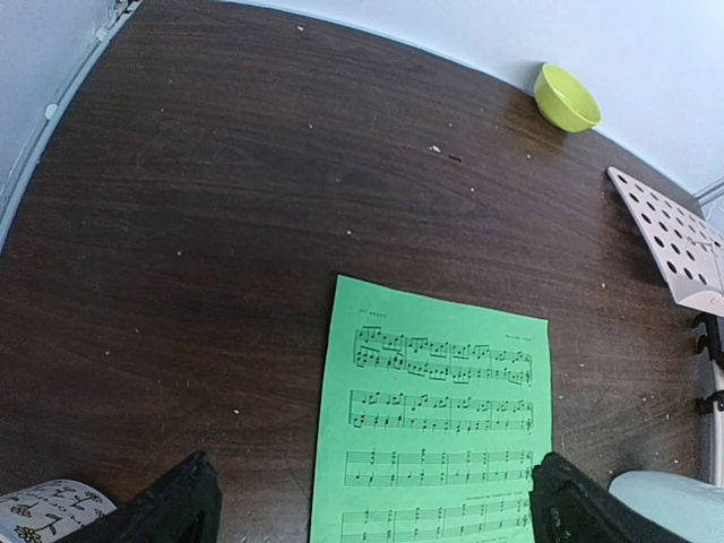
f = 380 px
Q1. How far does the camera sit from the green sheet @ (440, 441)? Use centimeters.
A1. 26.5 centimeters.

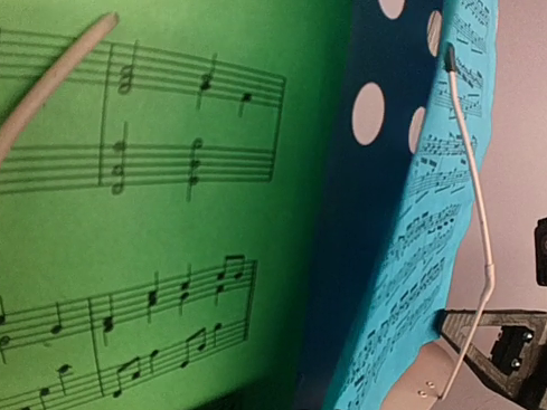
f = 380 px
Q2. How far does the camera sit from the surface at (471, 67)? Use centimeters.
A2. 15.5 centimeters.

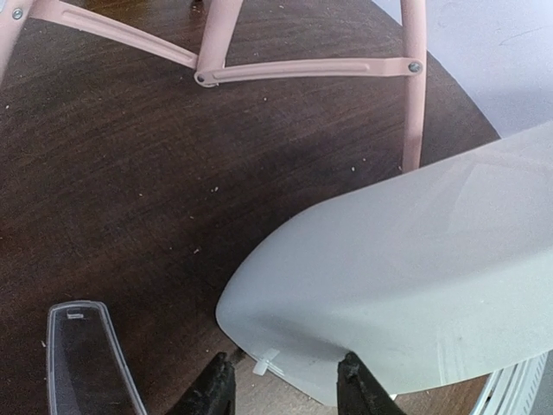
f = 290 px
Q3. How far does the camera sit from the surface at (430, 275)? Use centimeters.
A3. 6.9 centimeters.

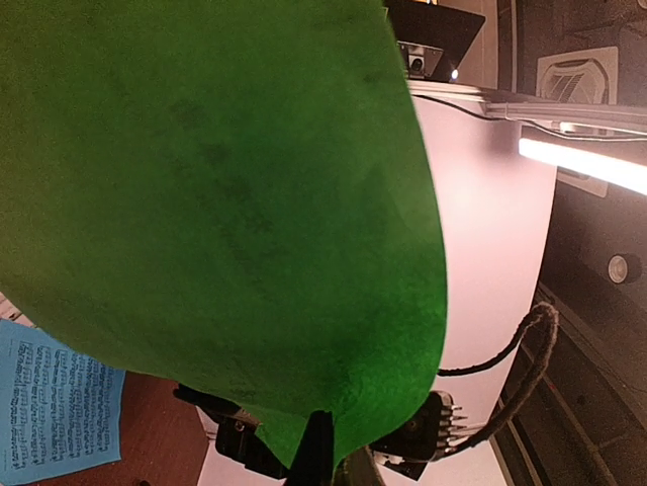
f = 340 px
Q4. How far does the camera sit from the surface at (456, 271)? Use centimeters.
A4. 77.7 centimeters.

